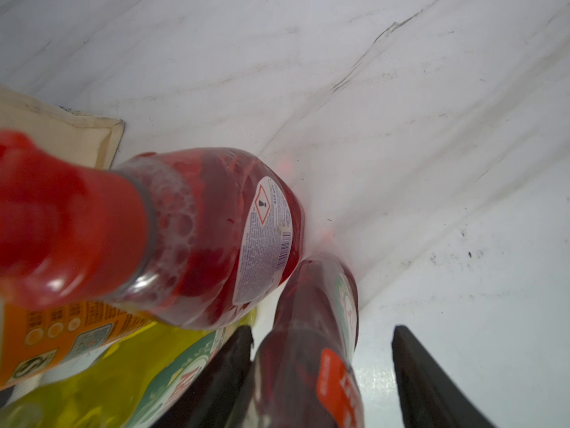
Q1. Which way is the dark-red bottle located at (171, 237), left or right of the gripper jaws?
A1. Left.

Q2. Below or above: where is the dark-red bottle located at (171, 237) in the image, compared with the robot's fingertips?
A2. Above.

